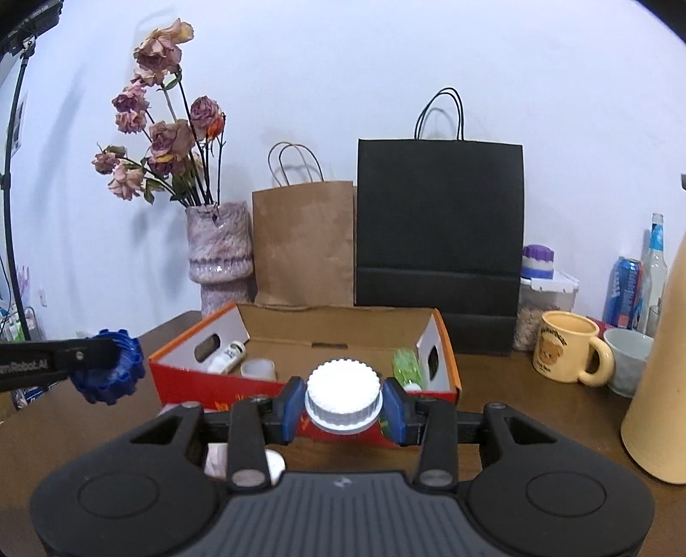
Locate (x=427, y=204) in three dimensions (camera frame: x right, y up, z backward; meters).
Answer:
(0.121, 0.153, -0.434)

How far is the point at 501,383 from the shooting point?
38.3 centimetres

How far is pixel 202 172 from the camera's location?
0.525 meters

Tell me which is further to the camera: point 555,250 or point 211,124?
point 555,250

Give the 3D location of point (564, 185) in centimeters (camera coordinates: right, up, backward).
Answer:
(40.6, 22.9, -45.0)

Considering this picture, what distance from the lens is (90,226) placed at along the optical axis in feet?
2.578

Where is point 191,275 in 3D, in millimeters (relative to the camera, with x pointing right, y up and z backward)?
(-293, 66, -562)

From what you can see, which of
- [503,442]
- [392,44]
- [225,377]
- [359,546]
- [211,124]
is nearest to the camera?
[359,546]

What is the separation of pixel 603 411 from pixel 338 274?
46.0cm

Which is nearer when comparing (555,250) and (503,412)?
(503,412)

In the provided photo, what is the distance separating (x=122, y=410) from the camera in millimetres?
322

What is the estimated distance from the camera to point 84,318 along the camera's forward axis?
93.7cm

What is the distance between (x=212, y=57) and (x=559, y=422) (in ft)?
3.081

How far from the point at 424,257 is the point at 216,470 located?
385mm

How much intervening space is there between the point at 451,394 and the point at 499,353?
0.257 meters

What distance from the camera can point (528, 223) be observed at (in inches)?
19.52

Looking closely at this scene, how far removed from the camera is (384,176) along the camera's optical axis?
17.31 inches

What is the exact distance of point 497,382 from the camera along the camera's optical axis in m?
0.386

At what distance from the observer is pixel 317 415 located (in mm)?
133

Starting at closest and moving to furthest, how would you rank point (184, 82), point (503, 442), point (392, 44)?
point (503, 442), point (392, 44), point (184, 82)

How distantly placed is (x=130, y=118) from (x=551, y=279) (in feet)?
2.652

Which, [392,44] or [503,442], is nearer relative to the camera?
[503,442]

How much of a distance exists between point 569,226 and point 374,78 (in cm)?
45.6
